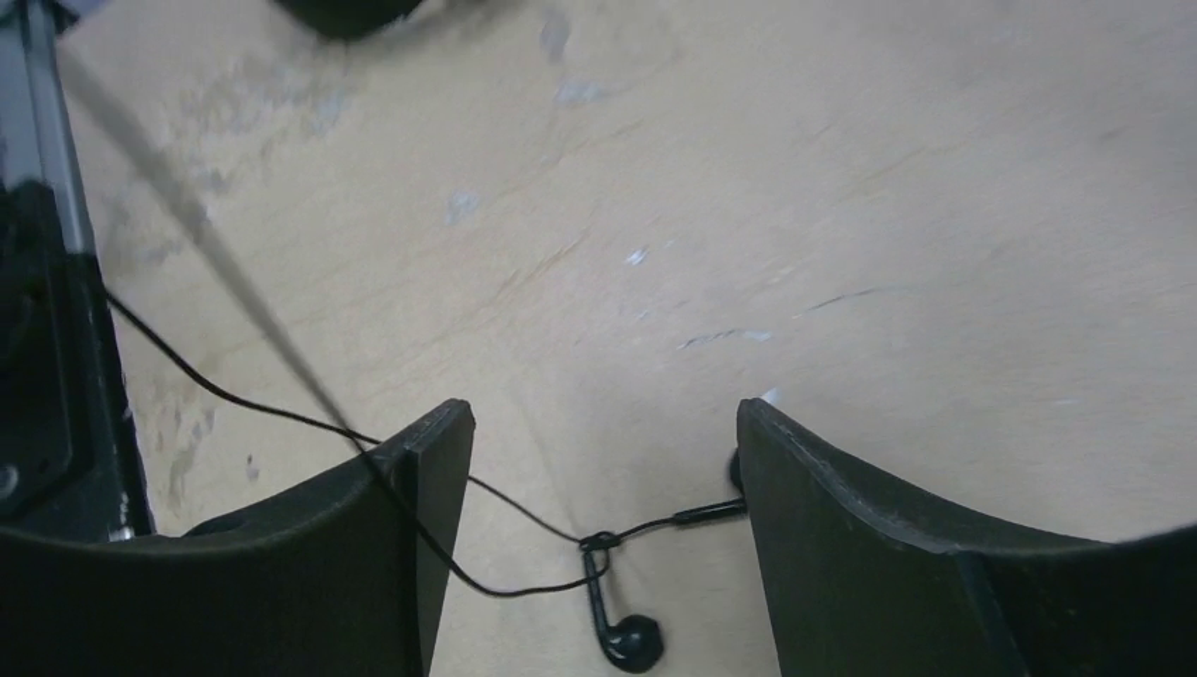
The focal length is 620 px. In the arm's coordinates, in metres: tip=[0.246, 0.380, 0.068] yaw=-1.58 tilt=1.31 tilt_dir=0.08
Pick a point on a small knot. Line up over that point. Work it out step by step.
Small knot: at (604, 539)
Where the gripper would land: (658, 460)
Error right in the image ~ -0.018 m
Error up in the image ~ -0.024 m
Image right, in the arm's axes = (cos(yaw), sin(yaw)) = (cos(-1.58), sin(-1.58)) = (-0.009, -1.000)
Image up, in the arm's axes = (-sin(yaw), cos(yaw)) = (1.000, -0.009)
Move = error right * image right + error up * image up = -0.018 * (-0.009, -1.000) + (-0.024) * (1.000, -0.009) = (-0.024, 0.018) m
Target = tip + move = (0.246, 0.380) + (-0.024, 0.018) = (0.222, 0.398) m
Distance to move = sqrt((-0.024)**2 + 0.018**2) = 0.030 m
Lined up to begin with (within 0.02 m)? 0.030 >= 0.02, so no
